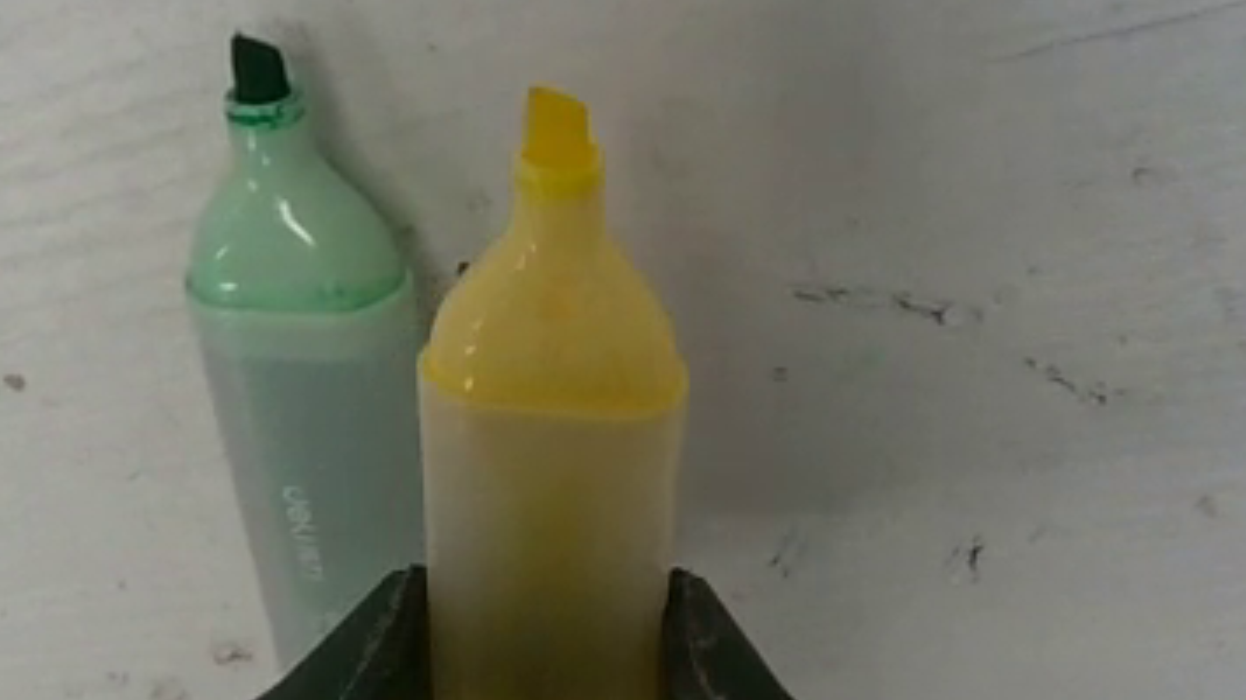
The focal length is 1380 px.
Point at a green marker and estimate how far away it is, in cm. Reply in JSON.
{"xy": [299, 281], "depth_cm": 13.5}
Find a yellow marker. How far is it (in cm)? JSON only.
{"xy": [554, 383], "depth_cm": 11.5}
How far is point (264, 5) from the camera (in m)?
0.131
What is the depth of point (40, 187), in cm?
14.7
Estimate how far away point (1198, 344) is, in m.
0.139
